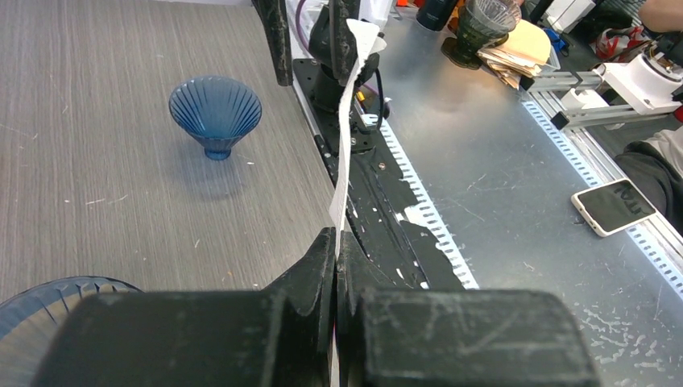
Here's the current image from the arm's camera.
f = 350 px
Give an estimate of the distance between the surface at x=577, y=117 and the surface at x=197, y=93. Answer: 715 millimeters
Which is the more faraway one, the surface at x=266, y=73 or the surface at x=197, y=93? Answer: the surface at x=266, y=73
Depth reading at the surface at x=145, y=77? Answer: 473 millimeters
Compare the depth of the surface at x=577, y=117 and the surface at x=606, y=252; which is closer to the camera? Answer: the surface at x=606, y=252
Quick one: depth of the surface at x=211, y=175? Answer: 419 millimeters
